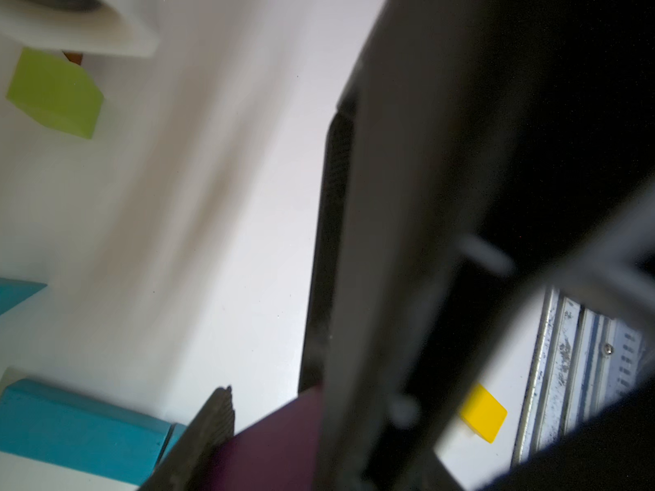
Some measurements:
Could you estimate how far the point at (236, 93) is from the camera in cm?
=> Around 20.1 centimeters
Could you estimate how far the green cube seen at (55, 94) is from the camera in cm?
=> Around 14.0 centimeters
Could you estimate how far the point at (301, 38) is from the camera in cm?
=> Around 22.2 centimeters
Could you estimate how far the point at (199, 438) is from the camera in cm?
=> Around 6.2 centimeters
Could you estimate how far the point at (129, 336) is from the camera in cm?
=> Around 16.7 centimeters
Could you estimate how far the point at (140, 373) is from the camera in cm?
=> Around 16.8 centimeters
